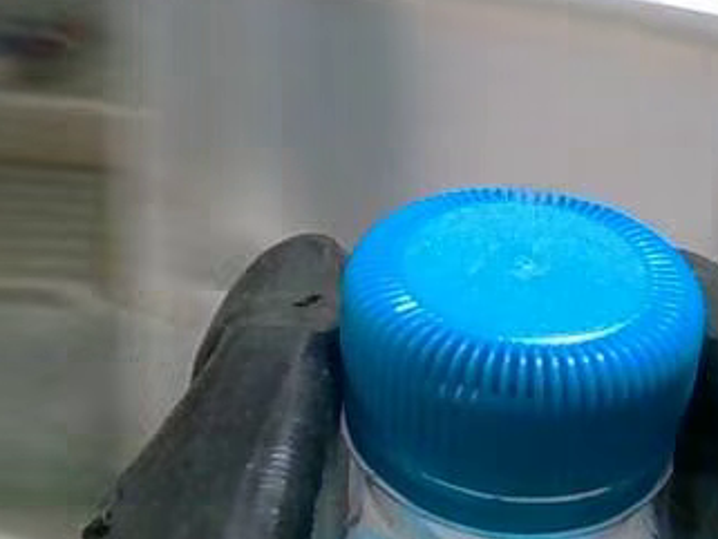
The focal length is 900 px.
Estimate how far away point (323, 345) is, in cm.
7.4
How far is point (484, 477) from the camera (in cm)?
6.8
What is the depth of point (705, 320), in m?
0.075
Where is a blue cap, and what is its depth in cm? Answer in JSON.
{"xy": [520, 325], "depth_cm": 6.8}
